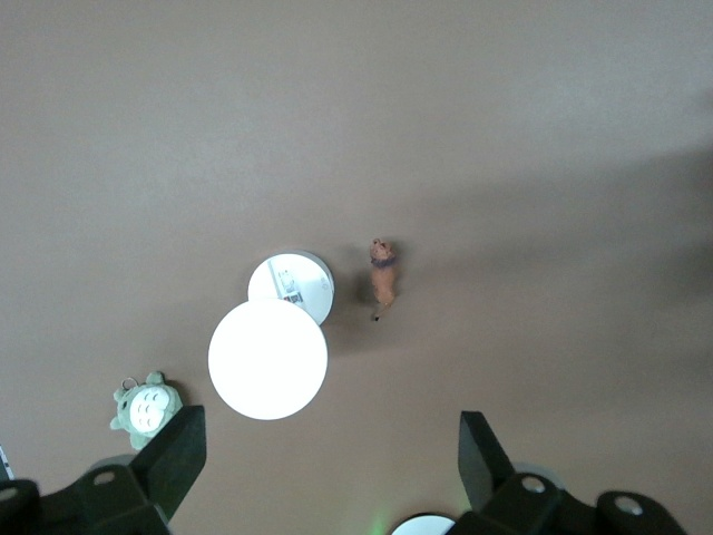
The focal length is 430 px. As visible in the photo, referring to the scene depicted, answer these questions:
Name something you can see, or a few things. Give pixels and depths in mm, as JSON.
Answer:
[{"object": "small green plush toy", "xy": [144, 408], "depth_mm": 610}]

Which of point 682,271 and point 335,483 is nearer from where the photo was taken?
point 682,271

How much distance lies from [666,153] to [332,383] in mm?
576

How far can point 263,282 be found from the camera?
598 mm

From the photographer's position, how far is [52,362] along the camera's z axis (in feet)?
2.159

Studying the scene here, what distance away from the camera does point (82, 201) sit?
0.602 m

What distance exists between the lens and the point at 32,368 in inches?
25.98

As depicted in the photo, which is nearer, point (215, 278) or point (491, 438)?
point (491, 438)

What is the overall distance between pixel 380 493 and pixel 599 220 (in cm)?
54.5

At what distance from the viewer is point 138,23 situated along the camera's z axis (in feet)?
1.808

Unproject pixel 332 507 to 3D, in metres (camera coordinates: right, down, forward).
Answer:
(-0.046, 0.394, 0.718)

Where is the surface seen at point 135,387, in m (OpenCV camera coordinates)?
(-0.342, 0.175, 0.652)

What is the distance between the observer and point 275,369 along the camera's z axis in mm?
419

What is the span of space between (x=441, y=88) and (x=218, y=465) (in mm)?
665

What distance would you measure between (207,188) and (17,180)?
26.6cm

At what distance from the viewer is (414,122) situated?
577mm

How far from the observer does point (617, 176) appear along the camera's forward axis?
59.2cm

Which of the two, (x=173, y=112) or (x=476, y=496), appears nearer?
(x=476, y=496)
